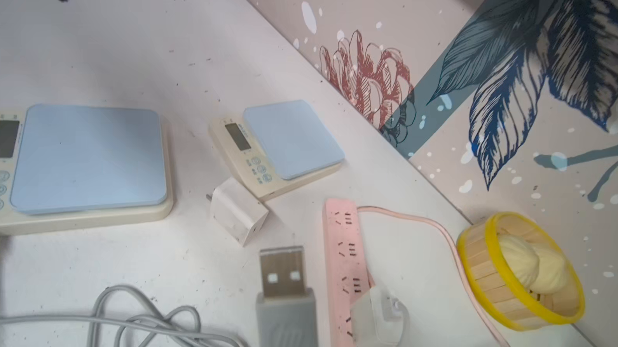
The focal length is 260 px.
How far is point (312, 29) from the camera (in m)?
0.594
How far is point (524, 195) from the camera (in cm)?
46.6
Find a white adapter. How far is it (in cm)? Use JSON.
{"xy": [239, 211], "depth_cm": 27.3}
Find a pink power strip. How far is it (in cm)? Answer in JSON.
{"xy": [348, 284], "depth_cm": 30.1}
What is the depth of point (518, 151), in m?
0.449
